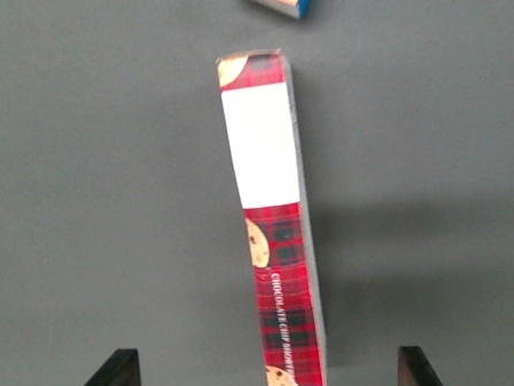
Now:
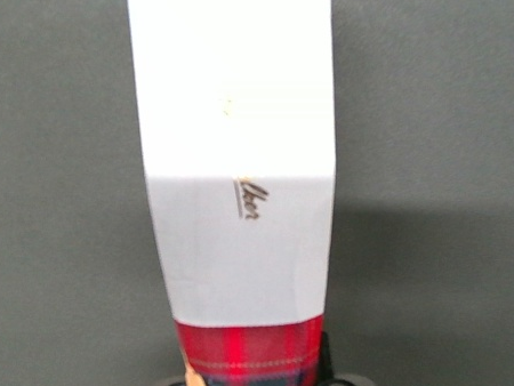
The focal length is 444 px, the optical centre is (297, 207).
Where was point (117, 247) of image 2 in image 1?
[206, 199]
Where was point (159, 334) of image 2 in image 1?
[232, 240]
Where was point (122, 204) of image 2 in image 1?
[207, 178]
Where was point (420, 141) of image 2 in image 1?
[347, 127]
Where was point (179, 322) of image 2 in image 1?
[246, 207]
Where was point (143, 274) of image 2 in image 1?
[221, 211]
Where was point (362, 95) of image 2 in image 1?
[315, 109]
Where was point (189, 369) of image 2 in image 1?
[251, 225]
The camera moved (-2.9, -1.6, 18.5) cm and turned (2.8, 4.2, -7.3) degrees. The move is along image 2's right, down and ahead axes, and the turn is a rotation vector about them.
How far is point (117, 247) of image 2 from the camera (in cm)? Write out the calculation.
Same point in image 1: (206, 199)
Lens distortion: small
Corrected for the turn = (206, 199) rotated by (-2.8, -4.2, 7.3) degrees = (172, 207)
Disparity in x = 172 - 117 = 55 px
Pixels from centre = 172 - 297 = -125 px
Depth = (focal length × move right - pixels from centre × move ahead) / disparity = (444 × (-2.9) - (-125) × 18.5) / 55 = (-1287.6 - (-2312.5)) / 55 = 1024.9 / 55 = 18.6 cm
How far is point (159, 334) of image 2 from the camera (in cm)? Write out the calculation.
Same point in image 1: (232, 240)
Lens distortion: small
Corrected for the turn = (232, 240) rotated by (-2.8, -4.2, 7.3) degrees = (193, 252)
Disparity in y = 252 - 334 = -82 px
Pixels from centre = 252 - 207 = 45 px
Depth = (focal length × move down - pixels from centre × move ahead) / disparity = (444 × (-1.6) - 45 × 18.5) / (-82) = (-710.4 - 832.5) / (-82) = -1542.9 / (-82) = 18.8 cm
